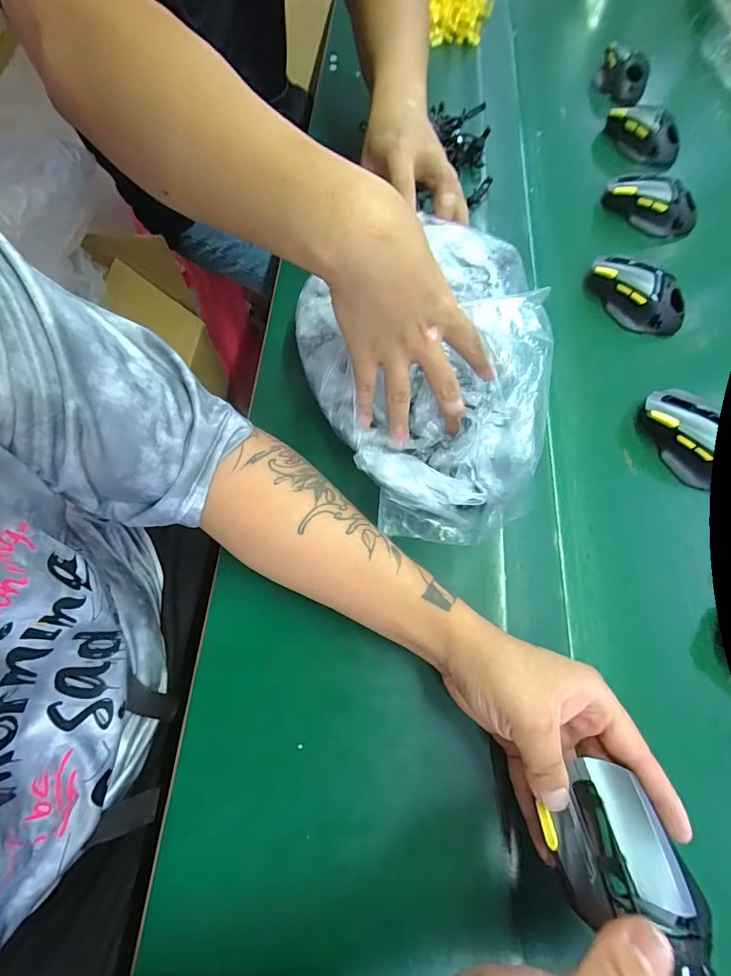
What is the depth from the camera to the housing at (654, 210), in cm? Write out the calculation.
Opposite edges: (603, 191), (696, 221)
Real size across the view ≈ 12.1 cm
Size in the image = √((696 - 603)² + (221 - 191)²) = 98 px
Focal length ≈ 420 px
Distance = focal length · real size / size in the image = 420 · 12.1 / 98 = 51.9 cm
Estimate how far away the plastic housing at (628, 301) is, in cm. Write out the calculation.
Opposite edges: (584, 281), (684, 312)
Real size across the view ≈ 11.6 cm
Size in the image = √((684 - 584)² + (312 - 281)²) = 105 px
Distance = focal length · real size / size in the image = 420 · 11.6 / 105 = 46.4 cm
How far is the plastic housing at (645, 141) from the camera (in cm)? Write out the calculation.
Opposite edges: (603, 134), (679, 134)
Real size across the view ≈ 10.4 cm
Size in the image = 679 - 603 = 76 px
Distance = focal length · real size / size in the image = 420 · 10.4 / 76 = 57.5 cm
